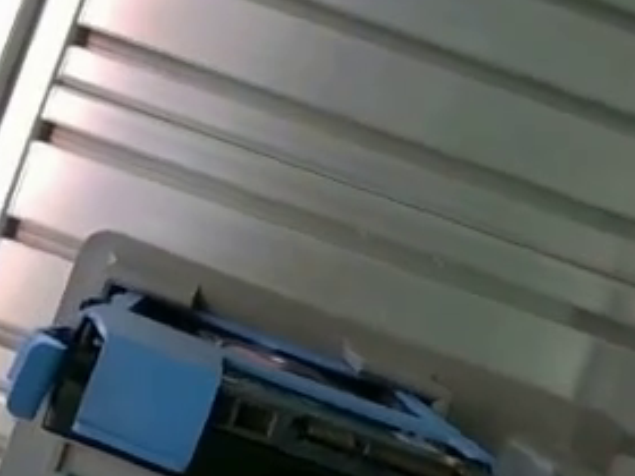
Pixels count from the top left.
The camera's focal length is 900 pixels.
- which nearer pixel column 470, row 429 or pixel column 234, row 438: Pixel column 234, row 438.
- straight-line distance pixel column 234, row 438 to pixel column 568, row 114: 222 millimeters.
- viewer distance to pixel column 495, row 48: 355 millimeters.
